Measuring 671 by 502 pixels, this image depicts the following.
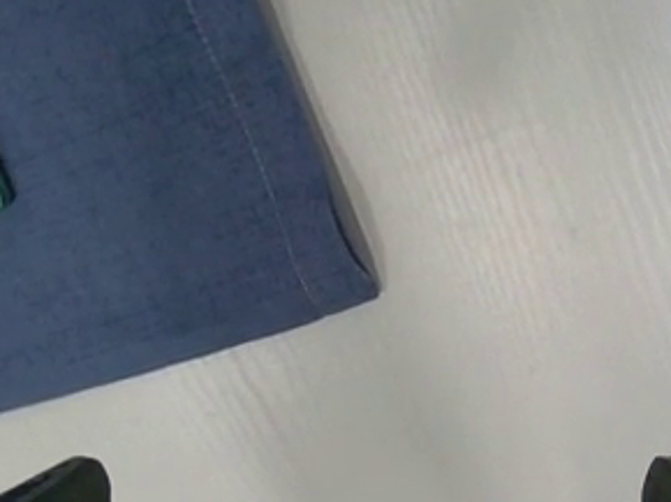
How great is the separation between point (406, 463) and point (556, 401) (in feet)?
0.203

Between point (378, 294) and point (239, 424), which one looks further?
point (239, 424)

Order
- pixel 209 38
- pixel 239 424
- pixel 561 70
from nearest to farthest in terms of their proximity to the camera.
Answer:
pixel 561 70 < pixel 209 38 < pixel 239 424

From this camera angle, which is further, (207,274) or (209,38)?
(207,274)

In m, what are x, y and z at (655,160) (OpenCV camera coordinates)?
(0.092, -0.026, 0.259)

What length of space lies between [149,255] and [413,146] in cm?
10.1

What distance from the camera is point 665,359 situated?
11.09 inches

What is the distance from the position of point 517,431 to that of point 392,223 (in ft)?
0.281

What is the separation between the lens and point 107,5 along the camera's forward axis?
28.6 centimetres

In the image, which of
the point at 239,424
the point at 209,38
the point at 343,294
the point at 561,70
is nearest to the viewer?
the point at 561,70

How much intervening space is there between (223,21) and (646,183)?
13.3 centimetres

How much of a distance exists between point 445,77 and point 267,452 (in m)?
0.156

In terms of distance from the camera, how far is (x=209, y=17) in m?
0.278

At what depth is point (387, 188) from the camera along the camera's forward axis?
285 millimetres

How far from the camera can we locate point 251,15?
0.275m

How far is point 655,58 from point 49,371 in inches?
9.46

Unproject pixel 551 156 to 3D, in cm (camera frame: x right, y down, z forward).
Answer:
(6.4, -2.8, 26.7)

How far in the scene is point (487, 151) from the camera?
0.272m

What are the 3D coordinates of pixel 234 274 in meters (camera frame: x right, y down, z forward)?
(-0.033, 0.008, 0.310)

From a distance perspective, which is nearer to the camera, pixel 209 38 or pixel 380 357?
pixel 209 38

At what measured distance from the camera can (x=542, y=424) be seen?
0.994ft

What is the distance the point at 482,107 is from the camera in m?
0.268

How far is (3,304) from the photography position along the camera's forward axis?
0.342 m
